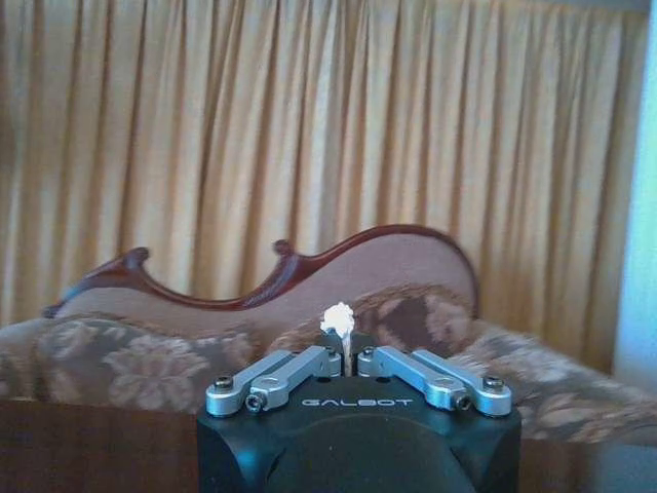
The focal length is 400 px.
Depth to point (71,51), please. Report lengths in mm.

2010 mm

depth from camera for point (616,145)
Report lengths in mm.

2159 mm

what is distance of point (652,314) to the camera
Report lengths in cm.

160.3 cm

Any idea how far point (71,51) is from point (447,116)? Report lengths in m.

1.958 m

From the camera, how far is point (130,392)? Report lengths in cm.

124.0 cm

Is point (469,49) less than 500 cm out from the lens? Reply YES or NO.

YES

